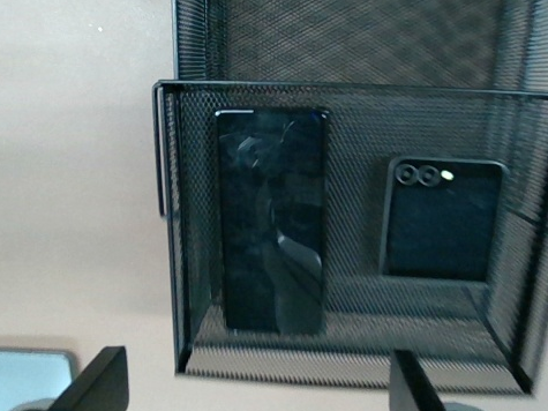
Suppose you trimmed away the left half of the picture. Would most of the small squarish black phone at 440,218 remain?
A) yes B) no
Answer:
A) yes
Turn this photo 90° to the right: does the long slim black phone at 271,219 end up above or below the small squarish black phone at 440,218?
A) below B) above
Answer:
B) above
